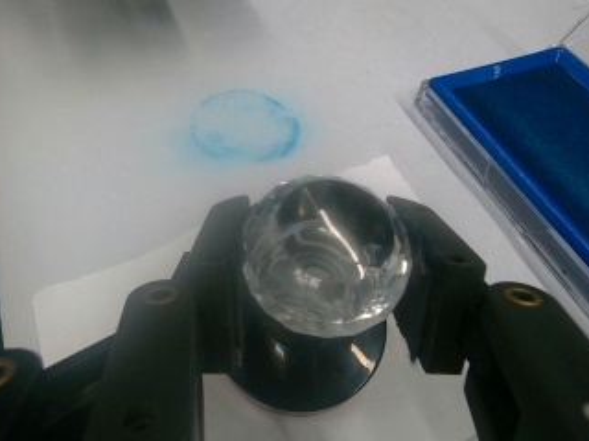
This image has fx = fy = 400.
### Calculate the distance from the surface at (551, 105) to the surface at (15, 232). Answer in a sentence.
It's about 9.1 inches.

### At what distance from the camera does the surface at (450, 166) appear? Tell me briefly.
About 7.1 inches.

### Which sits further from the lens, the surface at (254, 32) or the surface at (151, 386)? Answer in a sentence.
The surface at (254, 32) is further away.

